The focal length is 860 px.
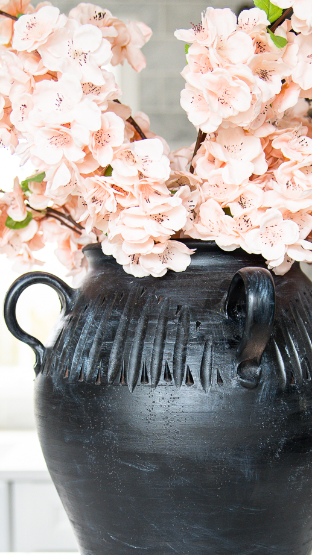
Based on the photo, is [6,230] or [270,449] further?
[6,230]

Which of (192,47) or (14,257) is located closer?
(192,47)

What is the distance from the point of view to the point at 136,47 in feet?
2.12

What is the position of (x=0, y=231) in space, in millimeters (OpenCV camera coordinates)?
(-123, -35, 703)

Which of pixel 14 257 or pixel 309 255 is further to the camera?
pixel 14 257

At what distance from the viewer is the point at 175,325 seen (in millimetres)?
594

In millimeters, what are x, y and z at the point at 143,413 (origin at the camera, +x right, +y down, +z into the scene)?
(-8, 92, 579)

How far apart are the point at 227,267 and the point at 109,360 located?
0.35 feet

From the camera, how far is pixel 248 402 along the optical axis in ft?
1.88

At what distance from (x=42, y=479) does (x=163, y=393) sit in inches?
63.3

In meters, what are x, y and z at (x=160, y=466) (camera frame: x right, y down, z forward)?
(0.00, 0.13, 0.58)

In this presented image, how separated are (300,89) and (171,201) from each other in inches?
4.3

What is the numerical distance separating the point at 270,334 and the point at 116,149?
0.51 feet

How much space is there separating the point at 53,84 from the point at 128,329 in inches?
6.6

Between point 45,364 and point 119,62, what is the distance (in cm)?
23

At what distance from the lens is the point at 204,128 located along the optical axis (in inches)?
22.0

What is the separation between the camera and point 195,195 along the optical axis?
1.97ft

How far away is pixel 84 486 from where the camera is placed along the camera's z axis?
61 centimetres

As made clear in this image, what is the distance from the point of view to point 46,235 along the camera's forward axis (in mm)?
731

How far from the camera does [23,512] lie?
6.94 feet

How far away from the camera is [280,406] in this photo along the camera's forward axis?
58cm
